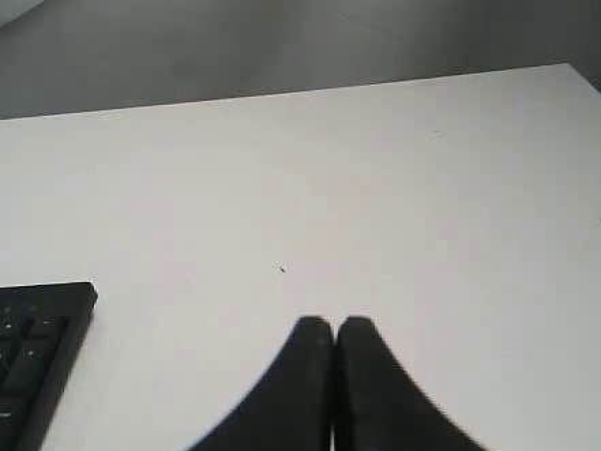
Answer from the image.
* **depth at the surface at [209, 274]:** 439 millimetres
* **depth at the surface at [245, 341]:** 384 millimetres
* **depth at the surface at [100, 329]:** 405 millimetres
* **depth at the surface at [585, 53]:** 913 millimetres
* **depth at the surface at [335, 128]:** 604 millimetres
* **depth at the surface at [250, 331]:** 390 millimetres
